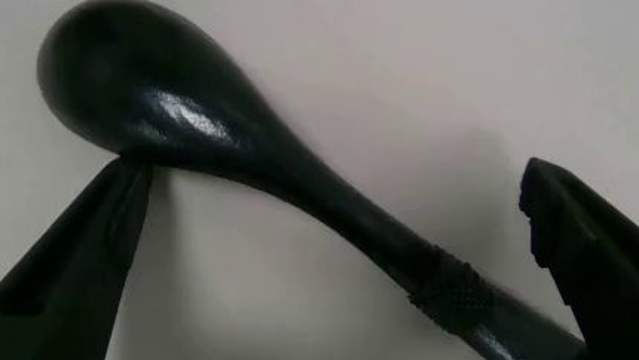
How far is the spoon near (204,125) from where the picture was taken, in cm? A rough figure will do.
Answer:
~11 cm.
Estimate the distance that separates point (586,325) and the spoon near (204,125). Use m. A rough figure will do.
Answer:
~0.09 m.
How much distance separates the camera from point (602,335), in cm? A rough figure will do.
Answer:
~9 cm.
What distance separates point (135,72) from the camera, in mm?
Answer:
~104 mm.
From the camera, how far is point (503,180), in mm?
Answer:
~135 mm.
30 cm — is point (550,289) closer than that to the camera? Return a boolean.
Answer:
True
